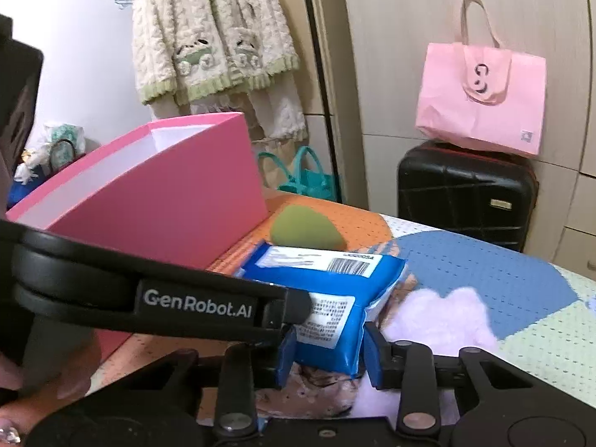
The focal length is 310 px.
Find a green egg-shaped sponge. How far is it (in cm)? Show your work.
Location: (306, 226)
Endpoints: (272, 224), (337, 230)
Size in pixels = √((337 - 272)² + (230 - 224)²) = 65 px
Real size ≈ 5.2 cm
Depth = focal length · real size / size in pixels = 310 · 5.2 / 65 = 24.8 cm
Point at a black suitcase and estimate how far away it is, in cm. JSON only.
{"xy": [465, 193], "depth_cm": 66.4}
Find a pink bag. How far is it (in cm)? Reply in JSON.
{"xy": [482, 93], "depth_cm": 59.1}
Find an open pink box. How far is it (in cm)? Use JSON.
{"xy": [165, 205], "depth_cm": 20.7}
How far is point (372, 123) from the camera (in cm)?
92.3
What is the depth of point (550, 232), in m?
0.794
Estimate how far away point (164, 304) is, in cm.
7.6
